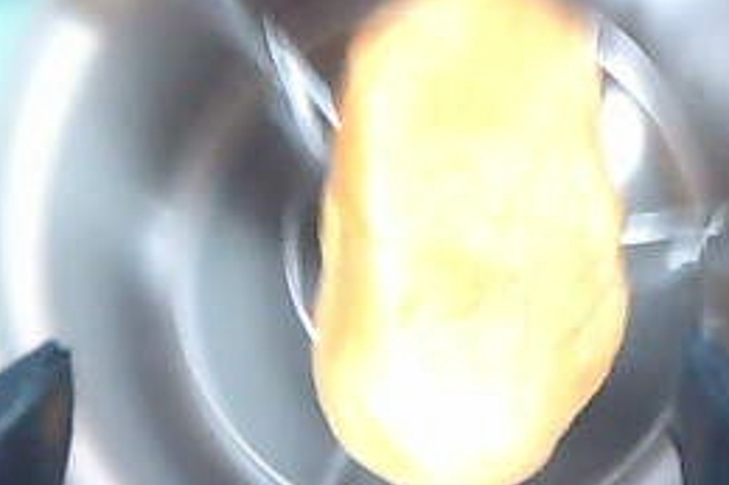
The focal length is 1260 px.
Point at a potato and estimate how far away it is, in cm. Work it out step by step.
Pixel: (472, 276)
Opposite edges: (320, 222), (617, 240)
Size in pixels = sqrt((617 - 320)^2 + (240 - 222)^2) = 298 px
Real size: about 4.9 cm
Distance = focal length * real size / size in pixels = 1260 * 4.9 / 298 = 20.7 cm
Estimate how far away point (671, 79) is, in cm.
24.8
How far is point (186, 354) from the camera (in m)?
0.234
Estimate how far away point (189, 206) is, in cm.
25.2
